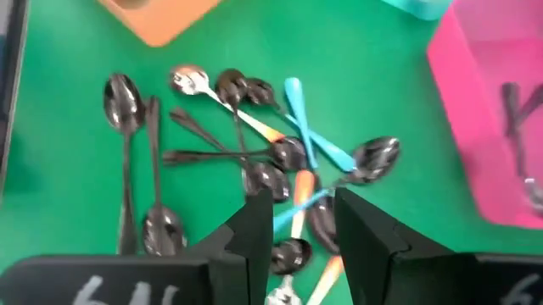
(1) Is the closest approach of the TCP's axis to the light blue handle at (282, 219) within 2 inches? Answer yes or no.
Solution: No
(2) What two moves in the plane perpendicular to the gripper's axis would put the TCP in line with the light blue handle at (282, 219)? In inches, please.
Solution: Left 0.1 inches and down 4.4 inches.
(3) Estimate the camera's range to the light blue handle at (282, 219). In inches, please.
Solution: Roughly 11.4 inches.
